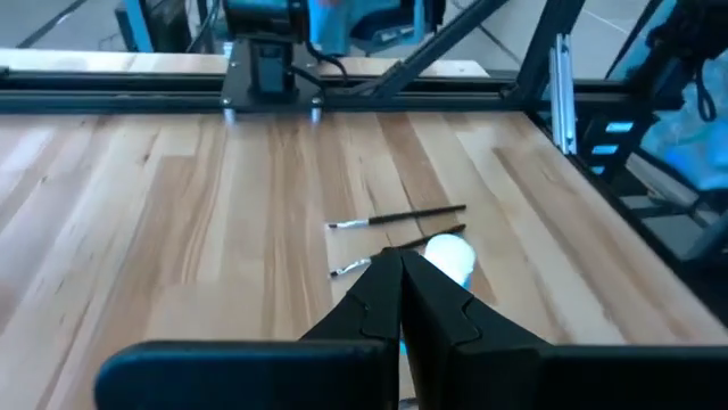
how far past the point at [305, 263] is the point at [531, 100], depth-wise
Answer in inches.

8.8 in

Order the point at [159, 145] and the point at [542, 72] by distance to the camera: which is closest?

the point at [159, 145]

Seen from the camera, which is farther off, the point at [320, 63] or the point at [407, 157]?

the point at [320, 63]

how far away is the point at [85, 120] from the camera in this shot
Answer in inches.

16.9 in

